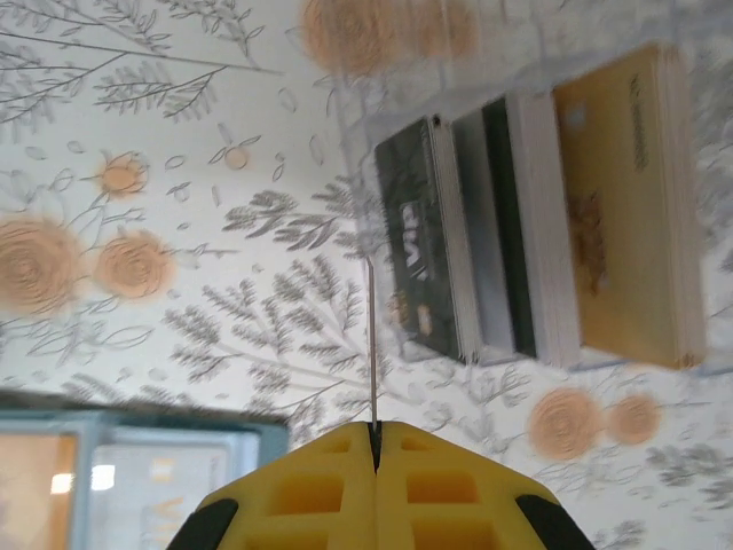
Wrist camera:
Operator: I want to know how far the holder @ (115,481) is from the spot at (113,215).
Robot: 4.4 inches
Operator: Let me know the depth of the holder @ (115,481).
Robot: 7.4 inches
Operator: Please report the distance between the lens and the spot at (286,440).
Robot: 8.1 inches
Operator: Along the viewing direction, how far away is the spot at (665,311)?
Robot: 4.9 inches
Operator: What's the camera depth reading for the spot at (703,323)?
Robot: 4.8 inches
